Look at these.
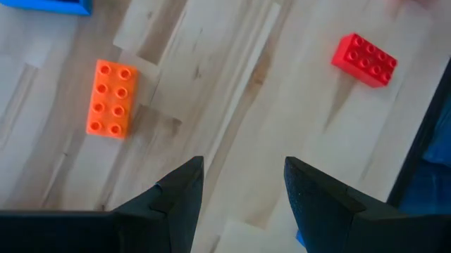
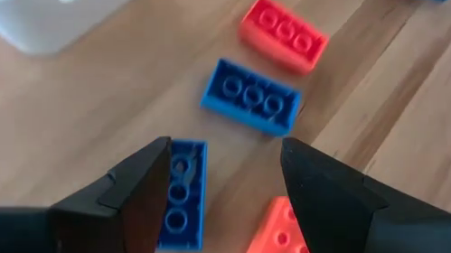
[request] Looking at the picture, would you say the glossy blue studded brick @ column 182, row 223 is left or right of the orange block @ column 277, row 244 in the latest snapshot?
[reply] Left.
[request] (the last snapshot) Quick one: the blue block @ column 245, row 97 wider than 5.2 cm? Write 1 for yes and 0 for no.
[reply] 0
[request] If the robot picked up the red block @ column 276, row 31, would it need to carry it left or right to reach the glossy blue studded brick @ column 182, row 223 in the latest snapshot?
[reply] Left.
